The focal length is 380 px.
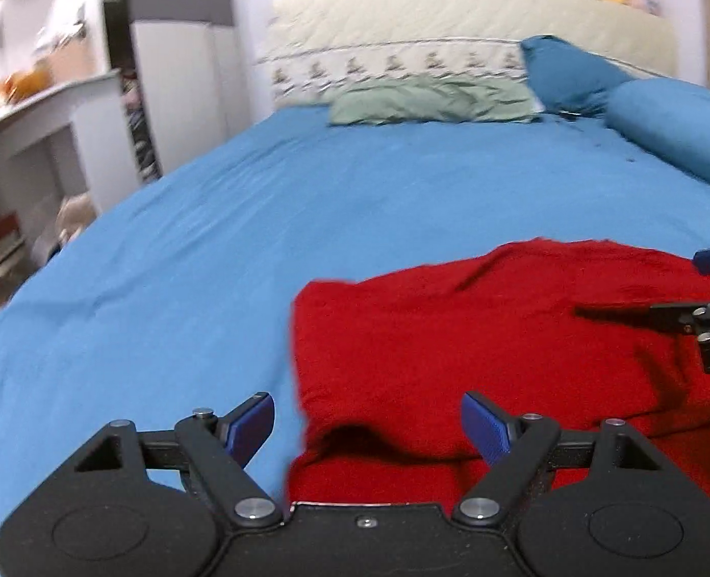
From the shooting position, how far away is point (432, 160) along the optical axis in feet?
2.11

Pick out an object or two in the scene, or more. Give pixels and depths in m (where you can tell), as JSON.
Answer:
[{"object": "blue pillow", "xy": [570, 73], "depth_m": 1.057}, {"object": "red garment", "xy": [500, 345], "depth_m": 0.230}, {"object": "wardrobe", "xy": [178, 60], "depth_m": 1.071}, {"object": "blue bed sheet", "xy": [218, 224], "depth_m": 0.473}, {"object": "blue rolled duvet", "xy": [699, 146]}, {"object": "green pillow", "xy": [433, 103], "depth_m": 1.030}]

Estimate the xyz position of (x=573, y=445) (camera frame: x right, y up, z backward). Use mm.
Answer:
(59, -42, -84)

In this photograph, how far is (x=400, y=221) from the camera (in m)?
0.42

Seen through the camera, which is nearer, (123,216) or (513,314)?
(513,314)

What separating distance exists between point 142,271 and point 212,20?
1419 millimetres

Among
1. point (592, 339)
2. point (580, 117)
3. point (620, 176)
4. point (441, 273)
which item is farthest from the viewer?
point (580, 117)

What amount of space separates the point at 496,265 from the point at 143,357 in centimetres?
29.9

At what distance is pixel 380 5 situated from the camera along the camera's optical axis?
1246 mm

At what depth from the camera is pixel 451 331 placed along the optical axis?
246mm

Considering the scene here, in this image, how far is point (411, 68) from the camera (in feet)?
4.40

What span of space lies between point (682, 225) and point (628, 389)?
36.9cm

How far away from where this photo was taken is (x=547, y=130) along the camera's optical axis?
859mm

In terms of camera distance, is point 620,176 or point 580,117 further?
point 580,117

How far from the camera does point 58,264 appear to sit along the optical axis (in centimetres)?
41.3

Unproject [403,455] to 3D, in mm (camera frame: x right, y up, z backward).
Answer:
(23, -81, -171)

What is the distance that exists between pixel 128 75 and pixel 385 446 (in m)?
1.21

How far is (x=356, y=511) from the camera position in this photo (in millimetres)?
59
